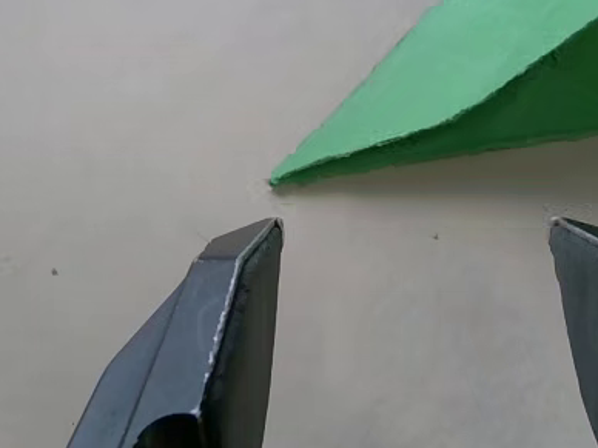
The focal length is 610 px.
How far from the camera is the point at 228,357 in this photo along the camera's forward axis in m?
0.07

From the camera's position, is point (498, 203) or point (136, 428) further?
point (498, 203)

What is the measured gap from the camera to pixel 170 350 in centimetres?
6.7

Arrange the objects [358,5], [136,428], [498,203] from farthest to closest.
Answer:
[358,5] > [498,203] > [136,428]

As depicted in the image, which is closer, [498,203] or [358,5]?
[498,203]

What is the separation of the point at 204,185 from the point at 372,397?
7.1 centimetres

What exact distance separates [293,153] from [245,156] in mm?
13

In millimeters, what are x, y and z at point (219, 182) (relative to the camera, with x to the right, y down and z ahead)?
(-20, -11, 162)

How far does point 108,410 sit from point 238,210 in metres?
0.10

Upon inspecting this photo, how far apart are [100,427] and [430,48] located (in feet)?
0.47

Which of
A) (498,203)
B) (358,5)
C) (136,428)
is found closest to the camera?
(136,428)

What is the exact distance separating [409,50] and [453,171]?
4.4 centimetres

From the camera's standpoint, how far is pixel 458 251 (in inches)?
5.62

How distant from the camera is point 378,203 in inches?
6.08

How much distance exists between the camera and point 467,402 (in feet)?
0.41

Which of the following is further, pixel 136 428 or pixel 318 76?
pixel 318 76

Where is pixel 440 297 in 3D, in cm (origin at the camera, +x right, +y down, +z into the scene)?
(3.2, 1.7, 13.7)

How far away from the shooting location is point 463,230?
0.15m

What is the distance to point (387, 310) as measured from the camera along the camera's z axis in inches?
5.41

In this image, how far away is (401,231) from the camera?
149mm

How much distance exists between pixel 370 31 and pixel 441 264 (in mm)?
81

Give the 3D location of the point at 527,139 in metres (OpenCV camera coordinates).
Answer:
(0.061, -0.023, 0.156)

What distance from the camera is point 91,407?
65 millimetres
